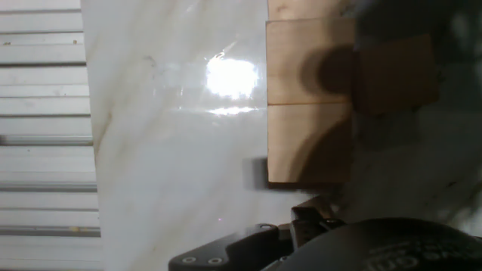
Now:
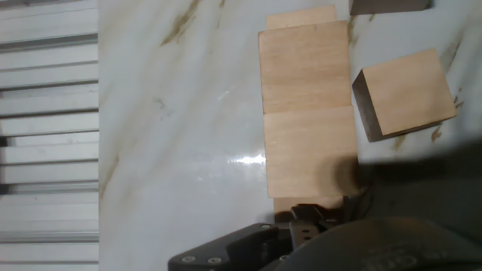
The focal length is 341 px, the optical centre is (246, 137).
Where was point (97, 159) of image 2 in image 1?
[89, 115]
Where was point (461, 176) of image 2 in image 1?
[432, 146]
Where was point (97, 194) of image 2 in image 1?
[92, 148]
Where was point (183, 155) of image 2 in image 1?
[177, 115]
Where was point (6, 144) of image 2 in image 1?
out of view
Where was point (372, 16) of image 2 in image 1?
out of view
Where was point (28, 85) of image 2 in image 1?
[5, 32]
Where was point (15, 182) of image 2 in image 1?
[3, 133]
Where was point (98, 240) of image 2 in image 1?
[97, 190]
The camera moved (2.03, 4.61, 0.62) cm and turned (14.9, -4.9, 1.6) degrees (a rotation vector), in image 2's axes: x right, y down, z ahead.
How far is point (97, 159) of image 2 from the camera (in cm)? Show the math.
Match in image 1: (89, 115)
Lens distortion: small
Without the rotation = (89, 115) rotated by (-14.9, 4.9, -1.6) degrees = (121, 208)
Disparity in y = 208 − 159 = 49 px
Pixels from centre = 208 − 137 = 71 px
Depth = (focal length × move down − pixels from centre × move ahead) ÷ disparity = (341 × 4.61 − 71 × 0.62) ÷ 49 = (1572.01 − 44.02) ÷ 49 = 1527.99 ÷ 49 = 31.2 cm
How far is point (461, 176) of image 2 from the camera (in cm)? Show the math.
Match in image 1: (432, 146)
Lens distortion: small
Without the rotation = (432, 146) rotated by (-14.9, 4.9, -1.6) degrees = (482, 234)
Disparity in y = 234 − 176 = 58 px
Pixels from centre = 234 − 137 = 97 px
Depth = (focal length × move down − pixels from centre × move ahead) ÷ disparity = (341 × 4.61 − 97 × 0.62) ÷ 58 = (1572.01 − 60.14) ÷ 58 = 1511.87 ÷ 58 = 26.1 cm
